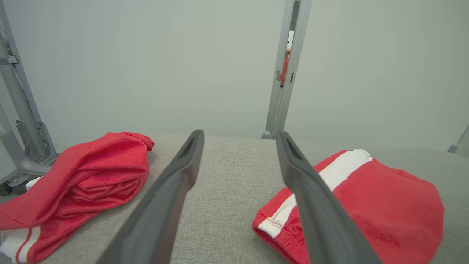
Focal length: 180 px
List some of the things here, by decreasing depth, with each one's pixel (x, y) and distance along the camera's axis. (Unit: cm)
- grey metal frame: [280, 97]; 72.0 cm
- red cloth garment: [400, 213]; 22.4 cm
- red cloth garment: [87, 179]; 21.5 cm

